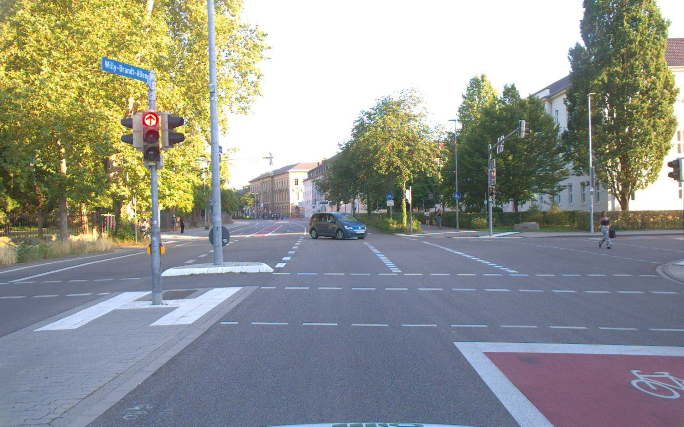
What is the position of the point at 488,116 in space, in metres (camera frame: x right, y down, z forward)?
(11.57, -7.37, 47.35)

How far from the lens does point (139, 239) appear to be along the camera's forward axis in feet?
121

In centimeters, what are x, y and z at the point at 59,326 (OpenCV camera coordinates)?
(-416, 160, 830)

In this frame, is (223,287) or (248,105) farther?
(248,105)

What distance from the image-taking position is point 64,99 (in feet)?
81.2

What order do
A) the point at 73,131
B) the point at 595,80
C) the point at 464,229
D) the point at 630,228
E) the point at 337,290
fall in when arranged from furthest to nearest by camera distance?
the point at 464,229, the point at 595,80, the point at 630,228, the point at 73,131, the point at 337,290

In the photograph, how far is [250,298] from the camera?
1050 centimetres

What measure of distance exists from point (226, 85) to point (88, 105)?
512 inches

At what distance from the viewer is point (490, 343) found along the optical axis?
6.88 meters

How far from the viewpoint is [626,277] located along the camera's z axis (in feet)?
47.1

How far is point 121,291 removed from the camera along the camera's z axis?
484 inches

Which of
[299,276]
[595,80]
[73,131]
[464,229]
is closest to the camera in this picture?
[299,276]

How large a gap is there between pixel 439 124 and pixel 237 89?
14.5 m

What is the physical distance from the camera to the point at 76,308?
33.1 feet

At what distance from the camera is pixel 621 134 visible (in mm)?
39209

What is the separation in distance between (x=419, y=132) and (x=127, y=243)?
74.1 ft

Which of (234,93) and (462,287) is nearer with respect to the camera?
(462,287)

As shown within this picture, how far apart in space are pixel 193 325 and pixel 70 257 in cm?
1935

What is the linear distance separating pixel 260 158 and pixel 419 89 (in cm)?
1307

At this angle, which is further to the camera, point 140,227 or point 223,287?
point 140,227

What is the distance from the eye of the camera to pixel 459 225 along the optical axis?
157ft

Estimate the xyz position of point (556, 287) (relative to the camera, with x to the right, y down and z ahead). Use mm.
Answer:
(4480, 1591, 12361)

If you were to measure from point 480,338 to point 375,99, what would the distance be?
145 ft
